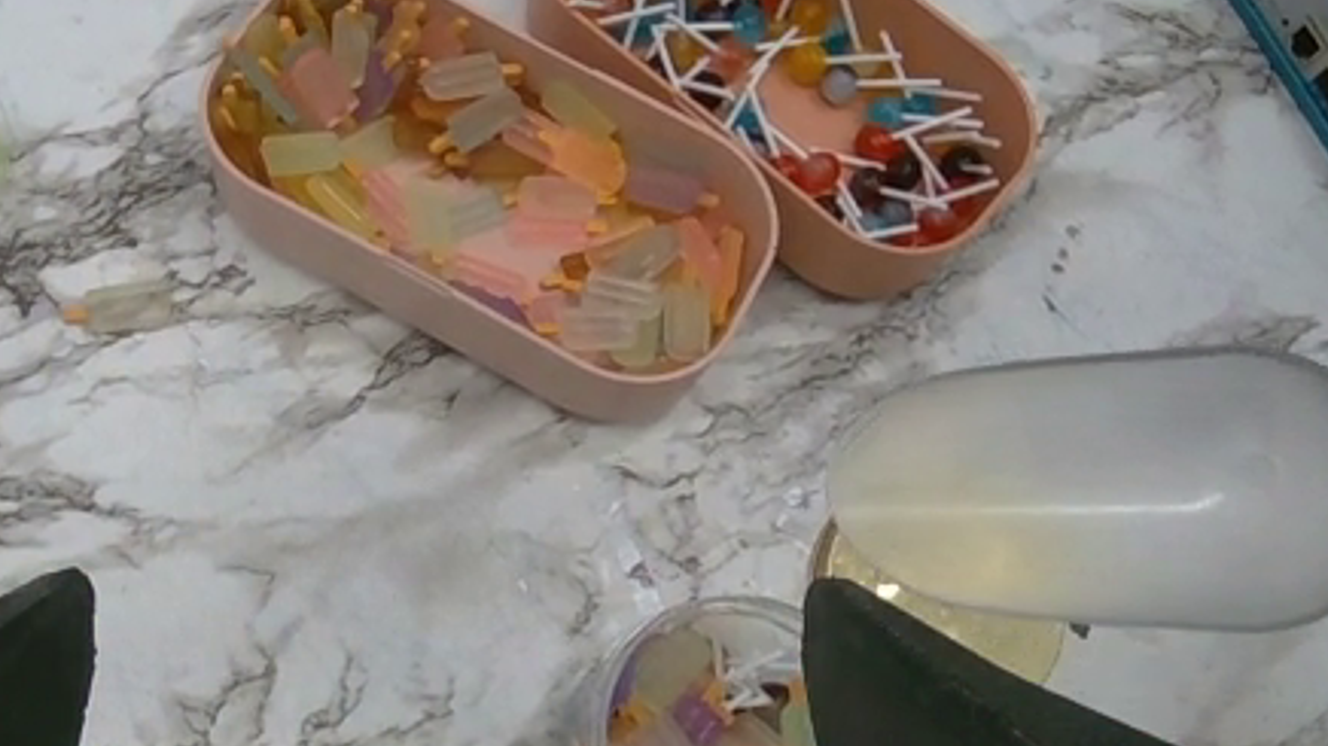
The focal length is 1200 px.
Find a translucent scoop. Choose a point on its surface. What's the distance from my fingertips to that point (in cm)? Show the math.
Where the fingertips would meet: pixel (446, 605), depth: about 14.9 cm
Translucent scoop: pixel (1216, 491), depth: about 23.0 cm
Forward = object depth - fingertip depth = 23.0 - 14.9 = 8.1 cm
Right of the fingertips: about 14.6 cm
Down from the fingertips: about -1.1 cm
Total distance = sqrt(forward^2 + right^2 + down^2) = sqrt(8.1^2 + 14.6^2 + (-1.1)^2) = 16.7 cm
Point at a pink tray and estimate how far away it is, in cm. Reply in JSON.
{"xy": [312, 242], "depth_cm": 38.7}
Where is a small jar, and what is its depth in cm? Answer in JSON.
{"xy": [695, 668], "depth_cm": 35.4}
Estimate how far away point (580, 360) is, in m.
0.368
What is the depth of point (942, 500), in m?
0.272
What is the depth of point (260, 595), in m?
0.374
